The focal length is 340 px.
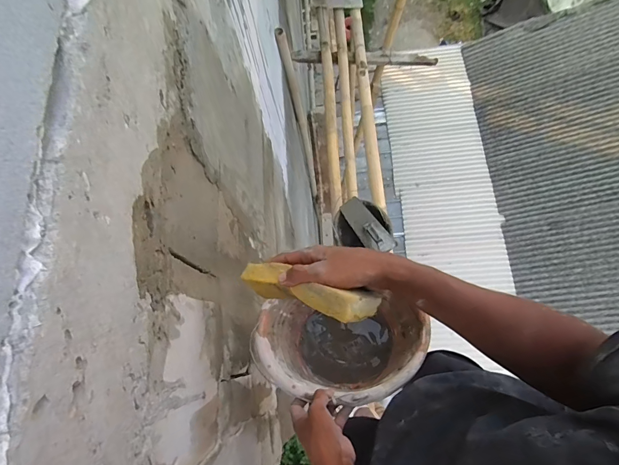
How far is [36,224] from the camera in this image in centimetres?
22.5

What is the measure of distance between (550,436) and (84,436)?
1.056 feet

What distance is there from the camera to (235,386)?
1.933 feet

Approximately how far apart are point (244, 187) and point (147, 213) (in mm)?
452

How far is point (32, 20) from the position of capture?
0.806 feet

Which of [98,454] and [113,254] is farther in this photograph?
[113,254]

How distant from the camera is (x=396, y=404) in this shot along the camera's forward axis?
45.9 centimetres

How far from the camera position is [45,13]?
0.258 metres

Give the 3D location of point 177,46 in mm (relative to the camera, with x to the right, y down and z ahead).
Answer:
(-179, -254, 503)

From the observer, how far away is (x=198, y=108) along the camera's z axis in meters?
0.561

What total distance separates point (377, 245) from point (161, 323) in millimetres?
1051

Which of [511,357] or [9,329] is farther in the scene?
[511,357]

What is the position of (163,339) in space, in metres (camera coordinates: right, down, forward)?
(-0.157, 0.117, 0.373)

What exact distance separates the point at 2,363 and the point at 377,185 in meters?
1.542

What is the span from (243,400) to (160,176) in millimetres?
436

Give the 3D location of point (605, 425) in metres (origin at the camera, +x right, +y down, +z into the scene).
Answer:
(0.194, 0.126, 0.199)

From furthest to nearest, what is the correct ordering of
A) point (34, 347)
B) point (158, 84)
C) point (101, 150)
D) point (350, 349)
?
point (350, 349)
point (158, 84)
point (101, 150)
point (34, 347)

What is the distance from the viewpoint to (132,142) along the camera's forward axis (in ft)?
1.128

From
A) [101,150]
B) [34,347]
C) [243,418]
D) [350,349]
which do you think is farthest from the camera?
[350,349]

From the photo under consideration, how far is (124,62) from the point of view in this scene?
34.4 centimetres

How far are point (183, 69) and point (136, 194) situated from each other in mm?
264

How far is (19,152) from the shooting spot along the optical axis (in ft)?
0.728

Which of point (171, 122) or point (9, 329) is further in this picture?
point (171, 122)
